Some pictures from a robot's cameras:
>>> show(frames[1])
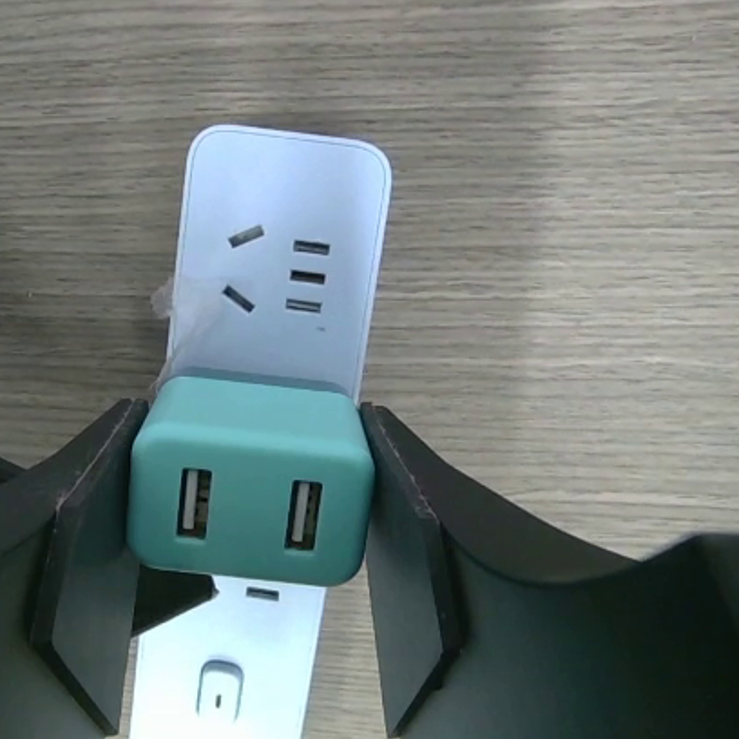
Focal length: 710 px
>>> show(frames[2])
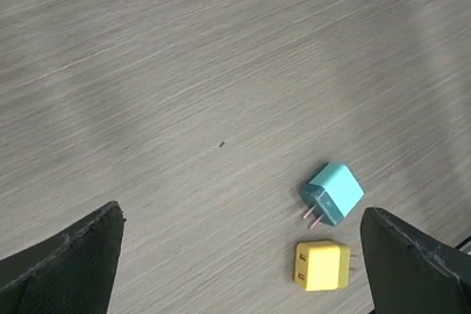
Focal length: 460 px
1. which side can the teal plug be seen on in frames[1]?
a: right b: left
b
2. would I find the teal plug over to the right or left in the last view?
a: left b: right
b
